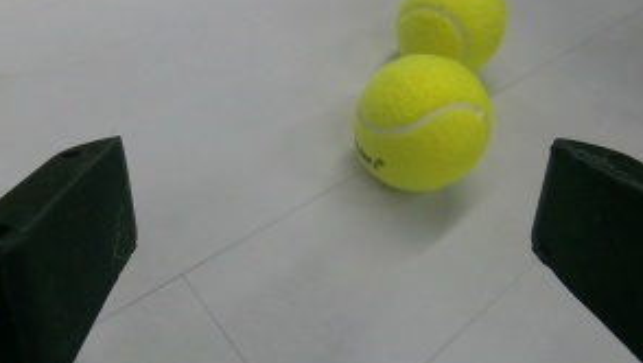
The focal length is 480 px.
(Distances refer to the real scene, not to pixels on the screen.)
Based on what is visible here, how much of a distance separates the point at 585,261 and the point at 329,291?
5.20 inches

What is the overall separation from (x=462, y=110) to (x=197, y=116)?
0.140m

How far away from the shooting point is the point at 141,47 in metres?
0.296

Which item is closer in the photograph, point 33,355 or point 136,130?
point 33,355

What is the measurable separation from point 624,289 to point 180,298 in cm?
15.9

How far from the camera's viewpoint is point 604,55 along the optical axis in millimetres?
378

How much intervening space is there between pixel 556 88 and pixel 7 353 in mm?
354

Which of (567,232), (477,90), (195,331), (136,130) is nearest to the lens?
(567,232)

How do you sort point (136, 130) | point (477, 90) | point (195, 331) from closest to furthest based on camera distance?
1. point (195, 331)
2. point (477, 90)
3. point (136, 130)

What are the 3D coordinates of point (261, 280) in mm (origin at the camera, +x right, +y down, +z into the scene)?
(-26, 43, 203)

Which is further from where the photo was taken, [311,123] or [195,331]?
[311,123]

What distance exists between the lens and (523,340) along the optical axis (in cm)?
20.6

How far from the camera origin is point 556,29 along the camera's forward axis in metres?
0.393

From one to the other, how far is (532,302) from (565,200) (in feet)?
0.490

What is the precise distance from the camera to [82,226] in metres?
0.077

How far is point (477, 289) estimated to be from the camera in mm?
219

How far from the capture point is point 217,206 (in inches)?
8.83

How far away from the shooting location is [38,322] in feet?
0.212

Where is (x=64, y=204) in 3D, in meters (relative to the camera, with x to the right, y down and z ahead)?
(-0.040, 0.004, 0.072)

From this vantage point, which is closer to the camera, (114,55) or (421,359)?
(421,359)

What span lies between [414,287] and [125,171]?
153 mm

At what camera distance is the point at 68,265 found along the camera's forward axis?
73 millimetres

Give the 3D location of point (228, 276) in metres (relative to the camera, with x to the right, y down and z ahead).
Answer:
(-0.040, 0.041, 0.201)
